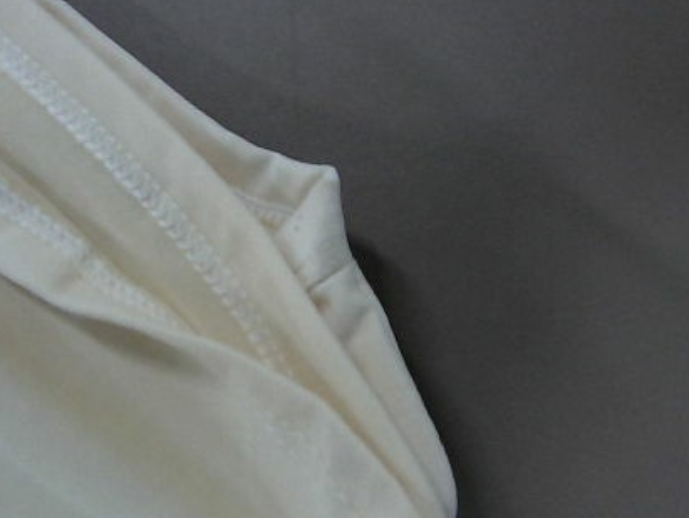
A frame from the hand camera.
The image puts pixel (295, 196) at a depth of 20 centimeters.
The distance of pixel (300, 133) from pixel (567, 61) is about 7 centimeters.
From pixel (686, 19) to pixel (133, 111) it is 14 centimeters.
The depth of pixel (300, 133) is 20 centimeters.
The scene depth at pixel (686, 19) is 19 centimeters.
